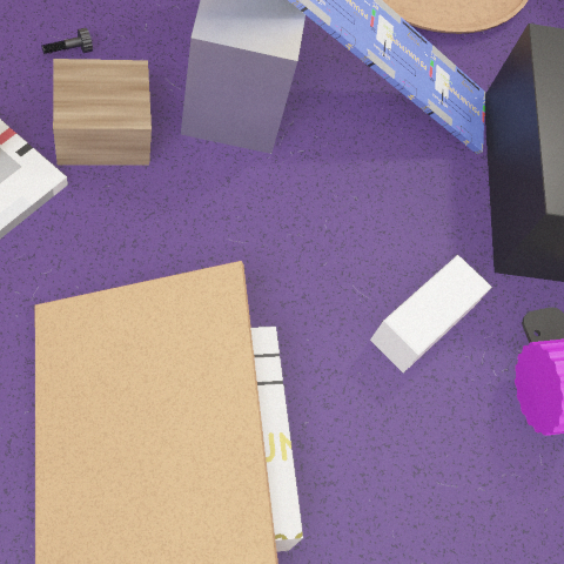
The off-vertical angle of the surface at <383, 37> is 56 degrees.
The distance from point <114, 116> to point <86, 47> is 3.0 inches.
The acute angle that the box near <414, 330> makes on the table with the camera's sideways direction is 44 degrees.
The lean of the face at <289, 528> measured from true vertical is 90 degrees.
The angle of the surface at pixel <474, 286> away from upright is 90 degrees.
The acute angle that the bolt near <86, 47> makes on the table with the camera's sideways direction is 24 degrees.
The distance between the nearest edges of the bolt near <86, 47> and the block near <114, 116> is 1.1 inches.
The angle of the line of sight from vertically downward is 28 degrees.
